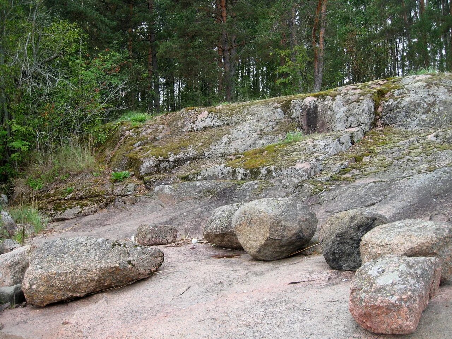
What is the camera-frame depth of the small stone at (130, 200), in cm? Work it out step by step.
Opposite edges: (122, 201), (137, 199)
Physical size across the view ≈ 28.6 cm
Size in the image = √((137 − 122)² + (201 − 199)²) = 15 px
Focal length ≈ 370 px
Depth = focal length × physical size ÷ size in the image = 370 × 28.6 ÷ 15 = 705.5 cm
